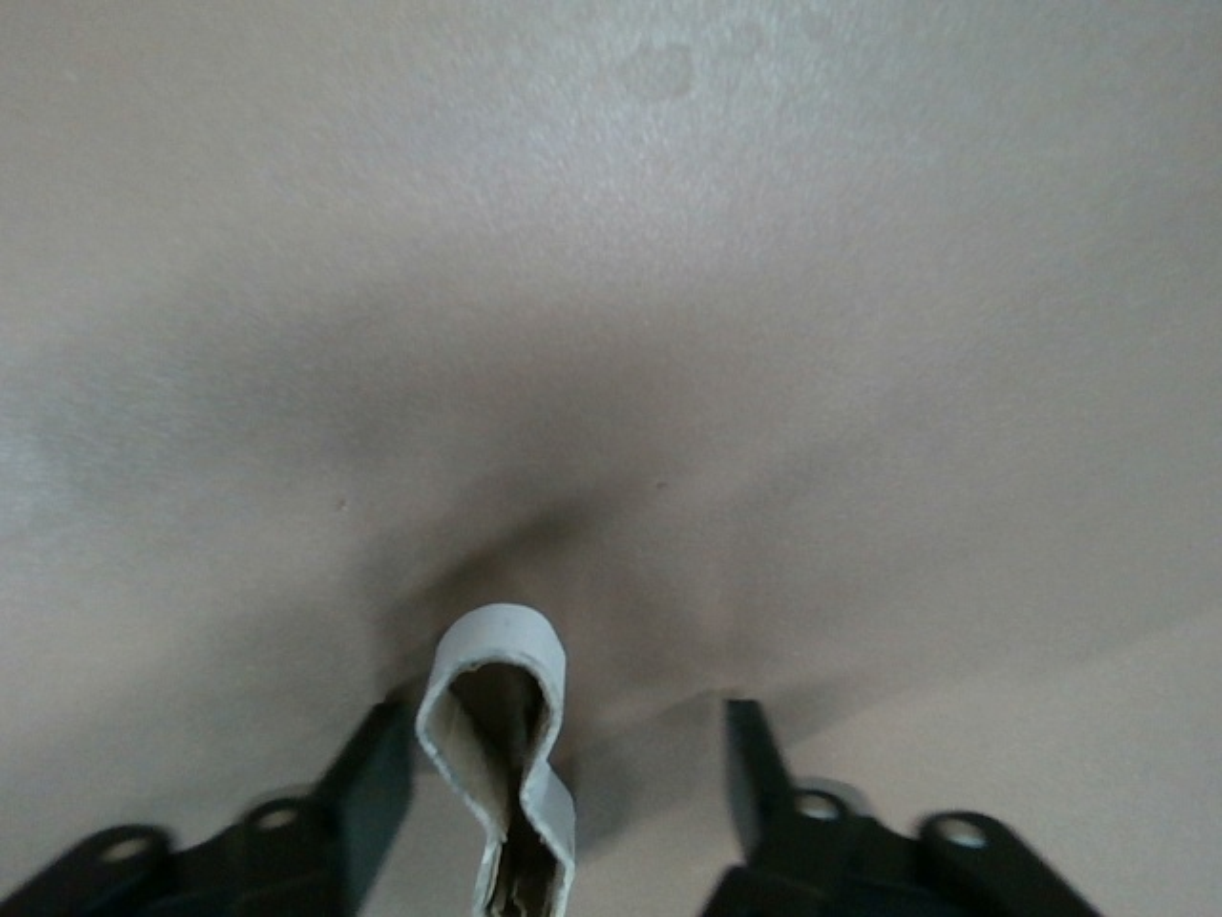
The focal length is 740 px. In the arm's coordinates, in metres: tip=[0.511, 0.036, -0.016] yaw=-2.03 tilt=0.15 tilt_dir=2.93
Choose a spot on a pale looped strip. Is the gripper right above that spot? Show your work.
Pale looped strip: pixel (503, 746)
Going straight down, the gripper lands at: (567, 730)
Gap right in the image ≈ -0.012 m
Gap up in the image ≈ 0.005 m, after correcting for the viewing angle (in raw pixels, the point is below the landing spot)
Image right, in the arm's axes = (cos(yaw), sin(yaw)) = (cos(-2.03), sin(-2.03)) = (-0.443, -0.896)
Image up, in the arm's axes = (-sin(yaw), cos(yaw)) = (0.896, -0.443)
Move = gap right × image right + gap up × image up = -0.012 × (-0.443, -0.896) + 0.005 × (0.896, -0.443) = (0.010, 0.009) m
Target = tip + move = (0.511, 0.036) + (0.010, 0.009) = (0.521, 0.045) m
Distance to move = √(0.010² + 0.009²) = 0.013 m
Lined up (within 0.02 m)? 0.013 < 0.02, so yes
